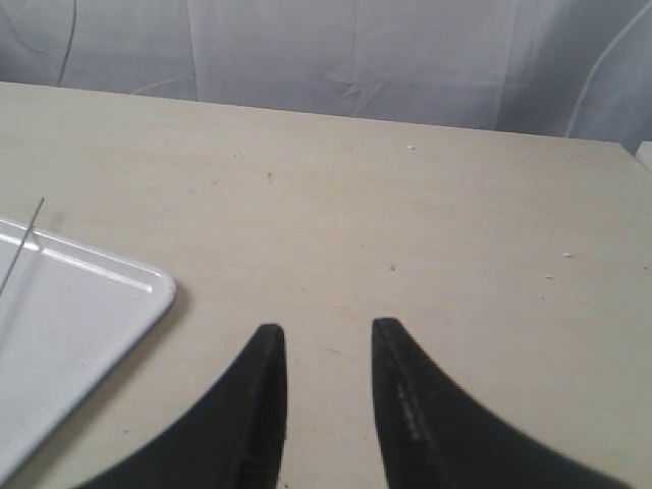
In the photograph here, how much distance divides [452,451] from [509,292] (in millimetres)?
373

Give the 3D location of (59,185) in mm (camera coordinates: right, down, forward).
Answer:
(-265, -38, 508)

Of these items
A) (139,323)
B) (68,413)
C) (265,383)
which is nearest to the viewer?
(265,383)

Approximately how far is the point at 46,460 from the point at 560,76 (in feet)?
2.667

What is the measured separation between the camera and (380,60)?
0.811 meters

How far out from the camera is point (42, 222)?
1.482 feet

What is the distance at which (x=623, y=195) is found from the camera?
57.9 cm

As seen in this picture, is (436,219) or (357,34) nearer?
(436,219)

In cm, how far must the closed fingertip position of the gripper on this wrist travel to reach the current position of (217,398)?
4.1

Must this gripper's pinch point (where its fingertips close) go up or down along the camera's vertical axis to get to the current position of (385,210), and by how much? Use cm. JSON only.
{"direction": "up", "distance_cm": 4.7}

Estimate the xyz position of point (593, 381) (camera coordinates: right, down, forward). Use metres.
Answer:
(0.180, 0.106, 0.340)

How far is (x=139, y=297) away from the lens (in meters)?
0.369

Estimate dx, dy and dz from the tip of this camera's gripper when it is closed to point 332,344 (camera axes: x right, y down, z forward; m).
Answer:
(0.004, 0.050, 0.228)

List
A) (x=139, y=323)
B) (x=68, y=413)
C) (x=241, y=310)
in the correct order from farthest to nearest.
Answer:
(x=241, y=310), (x=139, y=323), (x=68, y=413)

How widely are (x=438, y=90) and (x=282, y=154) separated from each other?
34.4 cm

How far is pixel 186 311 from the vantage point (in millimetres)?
366

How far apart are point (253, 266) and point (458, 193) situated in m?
0.259

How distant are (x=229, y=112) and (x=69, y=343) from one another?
0.455 m

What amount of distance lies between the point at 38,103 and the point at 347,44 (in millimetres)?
459

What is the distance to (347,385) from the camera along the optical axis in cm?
32.0

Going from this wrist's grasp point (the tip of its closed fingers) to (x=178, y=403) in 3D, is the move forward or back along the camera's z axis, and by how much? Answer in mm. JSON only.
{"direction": "forward", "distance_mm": 180}

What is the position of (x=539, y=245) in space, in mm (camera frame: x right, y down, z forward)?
(203, 20, 477)

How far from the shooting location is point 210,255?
0.425 meters

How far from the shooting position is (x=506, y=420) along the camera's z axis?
30.8 cm

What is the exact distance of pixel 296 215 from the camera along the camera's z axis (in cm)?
49.1

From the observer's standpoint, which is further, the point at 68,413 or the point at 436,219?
the point at 436,219

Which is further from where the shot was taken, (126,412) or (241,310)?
(241,310)
